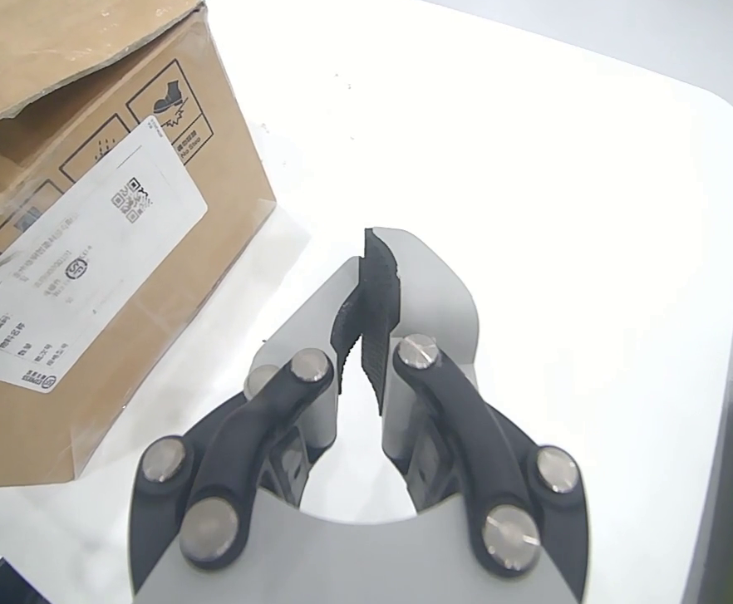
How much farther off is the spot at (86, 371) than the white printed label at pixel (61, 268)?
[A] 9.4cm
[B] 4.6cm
B
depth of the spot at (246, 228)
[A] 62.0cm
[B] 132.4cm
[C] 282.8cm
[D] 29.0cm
D
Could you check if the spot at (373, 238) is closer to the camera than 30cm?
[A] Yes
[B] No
A
